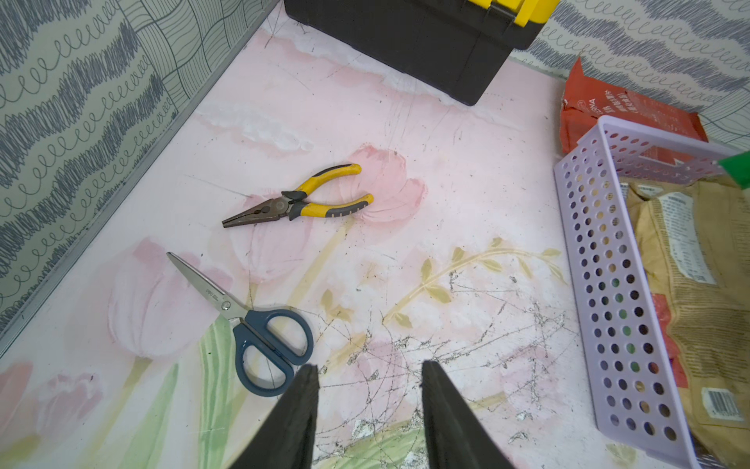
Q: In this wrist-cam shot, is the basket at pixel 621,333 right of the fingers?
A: Yes
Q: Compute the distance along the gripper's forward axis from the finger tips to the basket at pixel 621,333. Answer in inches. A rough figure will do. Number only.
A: 5
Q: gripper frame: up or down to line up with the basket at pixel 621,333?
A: down
